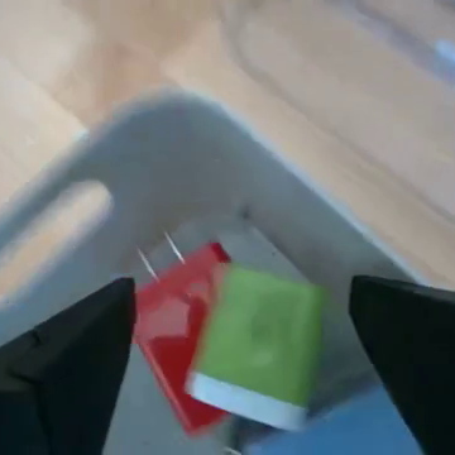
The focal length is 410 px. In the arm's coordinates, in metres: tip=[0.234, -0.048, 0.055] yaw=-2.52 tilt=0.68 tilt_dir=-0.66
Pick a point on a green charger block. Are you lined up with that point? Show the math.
Green charger block: at (252, 378)
Where the gripper would land, going straight down: (251, 298)
Offset right in the picture ≈ -0.001 m
Offset up in the picture ≈ -0.022 m
Picture right, in the arm's axes = (cos(yaw), sin(yaw)) = (cos(-2.52), sin(-2.52)) = (-0.813, -0.582)
Picture up, in the arm's axes = (-sin(yaw), cos(yaw)) = (0.582, -0.813)
Move = offset right × picture right + offset up × picture up = -0.001 × (-0.813, -0.582) + (-0.022) × (0.582, -0.813) = (-0.012, 0.018) m
Goal = tip + move = (0.234, -0.048) + (-0.012, 0.018) = (0.222, -0.030) m
Distance to move = √((-0.012)² + 0.018²) = 0.022 m
Lined up (within 0.02 m)? 0.022 ≥ 0.02, so no
